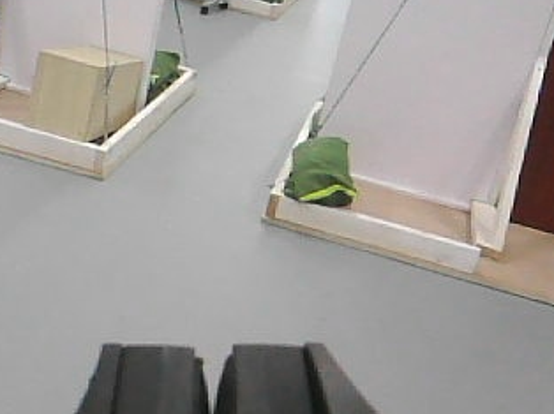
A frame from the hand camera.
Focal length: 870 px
The depth of the tan box at pixel [85, 92] is 265 centimetres.
Measured from the camera, the farther of the spot at pixel [170, 97] and the green bag at pixel [320, 170] is the spot at pixel [170, 97].
The low white-rimmed tray at pixel [46, 141] has a depth from the camera of 267 centimetres.
Comparing the spot at pixel [11, 288] and the spot at pixel [362, 221], the smaller distance from the camera belongs to the spot at pixel [11, 288].
The estimated distance from the spot at pixel [461, 231] to the spot at pixel [83, 92] is 129 centimetres.
In camera coordinates, the spot at pixel [83, 92] has a depth of 265 centimetres.
The spot at pixel [39, 254] has a depth from the camera of 217 centimetres.
The z-distance from the camera to the spot at pixel [461, 231] is 291 centimetres.
